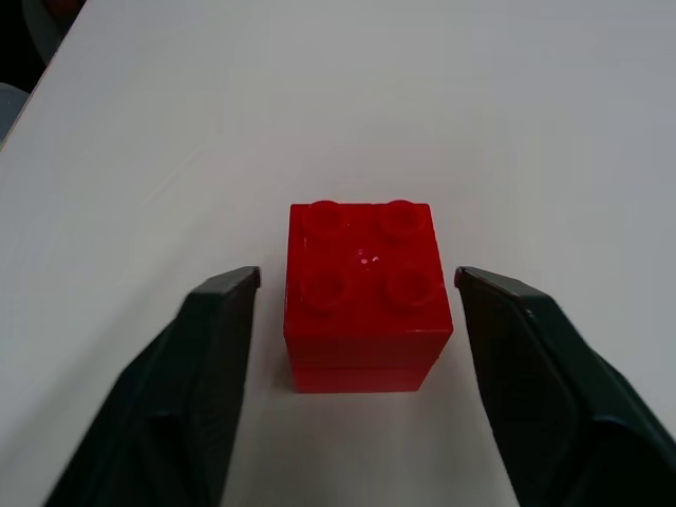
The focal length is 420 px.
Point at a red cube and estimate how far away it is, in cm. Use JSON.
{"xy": [370, 324], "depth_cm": 7.9}
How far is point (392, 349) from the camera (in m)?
0.084
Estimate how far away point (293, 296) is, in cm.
8.2
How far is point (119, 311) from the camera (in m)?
0.115
